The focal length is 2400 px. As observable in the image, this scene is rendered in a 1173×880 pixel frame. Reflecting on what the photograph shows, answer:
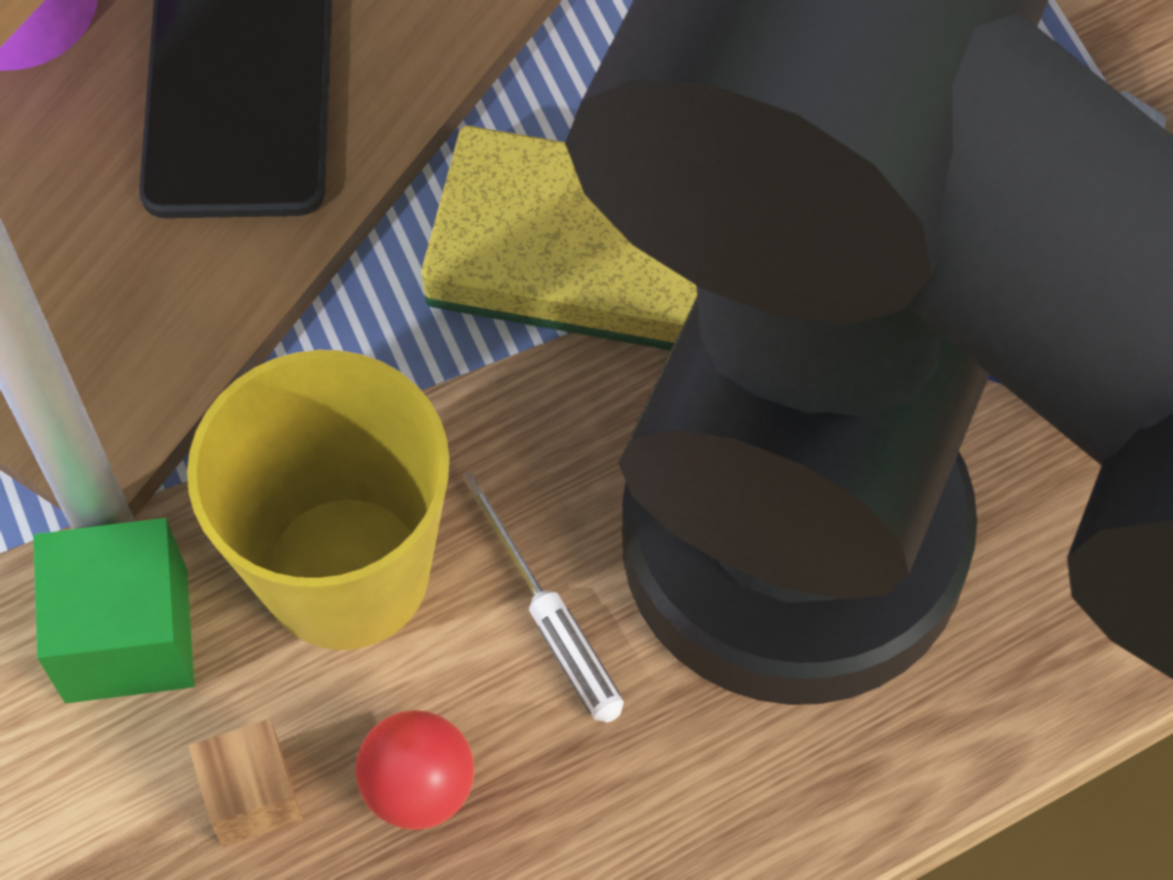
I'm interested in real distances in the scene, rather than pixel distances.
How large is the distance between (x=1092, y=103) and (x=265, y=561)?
0.390 metres

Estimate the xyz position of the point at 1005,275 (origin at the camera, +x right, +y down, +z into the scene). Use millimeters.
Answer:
(98, -38, 559)

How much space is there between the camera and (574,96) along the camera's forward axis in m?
0.948

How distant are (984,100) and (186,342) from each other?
412 millimetres

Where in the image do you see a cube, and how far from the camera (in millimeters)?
(245, 782), 797 millimeters

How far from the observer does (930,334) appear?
2.238 ft

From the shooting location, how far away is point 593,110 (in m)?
0.565

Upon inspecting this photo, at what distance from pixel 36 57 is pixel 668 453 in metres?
0.362

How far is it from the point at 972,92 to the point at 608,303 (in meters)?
0.334

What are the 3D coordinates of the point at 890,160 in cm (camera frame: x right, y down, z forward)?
(6.8, -6.3, 53.9)

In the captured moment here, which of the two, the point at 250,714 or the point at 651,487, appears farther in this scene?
the point at 250,714

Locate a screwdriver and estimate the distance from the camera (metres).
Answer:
(559, 629), 0.837 metres

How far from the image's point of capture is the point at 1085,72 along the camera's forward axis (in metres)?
0.571

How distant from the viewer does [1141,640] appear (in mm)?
593

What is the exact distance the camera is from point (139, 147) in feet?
3.033

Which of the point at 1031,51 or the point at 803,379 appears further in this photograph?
the point at 803,379

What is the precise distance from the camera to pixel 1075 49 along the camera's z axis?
3.133 feet

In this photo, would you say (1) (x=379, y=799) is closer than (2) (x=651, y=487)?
No

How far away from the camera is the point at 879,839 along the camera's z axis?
81.6cm
